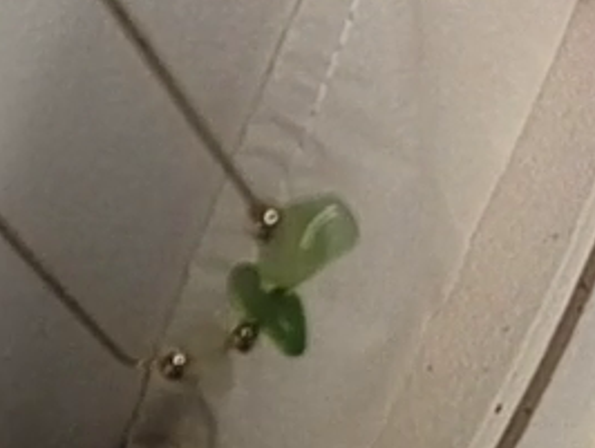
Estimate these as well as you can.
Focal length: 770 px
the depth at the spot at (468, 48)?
115mm.
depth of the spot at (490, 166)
125mm.
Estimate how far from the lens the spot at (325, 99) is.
99mm.
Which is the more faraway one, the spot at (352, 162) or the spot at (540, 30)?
The spot at (540, 30).
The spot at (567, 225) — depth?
121mm.
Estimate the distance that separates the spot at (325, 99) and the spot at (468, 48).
30mm.
